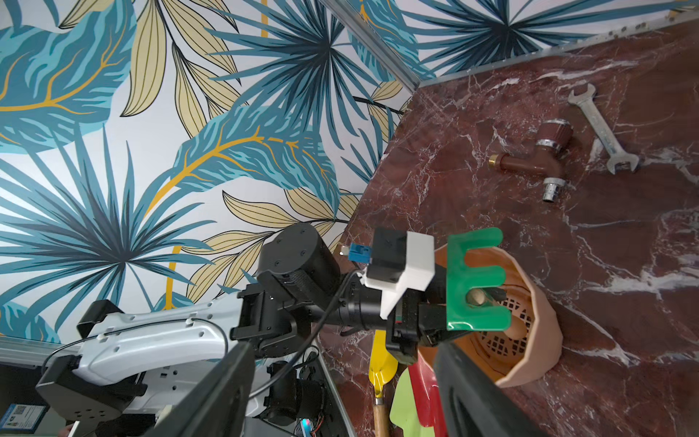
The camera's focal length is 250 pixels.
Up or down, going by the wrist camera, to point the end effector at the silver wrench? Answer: up
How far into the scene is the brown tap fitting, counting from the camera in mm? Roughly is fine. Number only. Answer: 347
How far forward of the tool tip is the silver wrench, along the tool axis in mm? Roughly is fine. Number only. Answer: 267
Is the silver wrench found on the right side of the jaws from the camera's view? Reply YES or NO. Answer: YES
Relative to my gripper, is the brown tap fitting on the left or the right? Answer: right
